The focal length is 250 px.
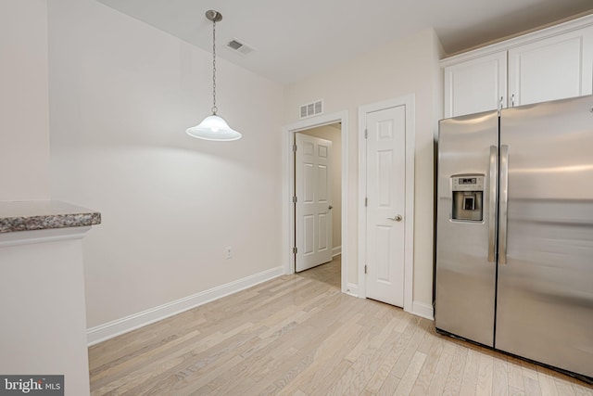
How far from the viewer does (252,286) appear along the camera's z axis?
3154mm

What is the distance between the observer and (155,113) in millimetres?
2320

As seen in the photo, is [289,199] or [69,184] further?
[289,199]

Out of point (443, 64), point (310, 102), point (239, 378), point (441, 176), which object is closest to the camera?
point (239, 378)

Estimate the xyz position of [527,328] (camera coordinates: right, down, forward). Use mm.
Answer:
(1602, 905, 1721)

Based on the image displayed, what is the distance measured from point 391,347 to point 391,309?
0.65m

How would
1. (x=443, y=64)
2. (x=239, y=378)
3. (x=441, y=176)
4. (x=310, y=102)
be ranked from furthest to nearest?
(x=310, y=102), (x=443, y=64), (x=441, y=176), (x=239, y=378)

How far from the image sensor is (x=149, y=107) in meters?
2.29

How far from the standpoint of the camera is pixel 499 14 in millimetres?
2131

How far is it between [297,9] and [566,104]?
2.04 meters

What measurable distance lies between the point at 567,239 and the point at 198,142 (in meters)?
3.08

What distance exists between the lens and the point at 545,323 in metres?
1.66

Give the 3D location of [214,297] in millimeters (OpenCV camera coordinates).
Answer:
(-917, 1108, 2775)

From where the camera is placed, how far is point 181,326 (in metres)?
2.24

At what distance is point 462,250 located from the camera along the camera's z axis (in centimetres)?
197

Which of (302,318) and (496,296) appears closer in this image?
(496,296)

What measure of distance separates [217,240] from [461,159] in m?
2.50

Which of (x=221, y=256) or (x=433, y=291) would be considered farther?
(x=221, y=256)

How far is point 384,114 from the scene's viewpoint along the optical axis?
2.59 metres

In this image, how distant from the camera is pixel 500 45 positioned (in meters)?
2.16

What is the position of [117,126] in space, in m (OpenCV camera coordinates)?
(-1.52, -0.60, 2.11)

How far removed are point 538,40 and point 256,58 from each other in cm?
259

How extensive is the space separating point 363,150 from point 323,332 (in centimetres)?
186
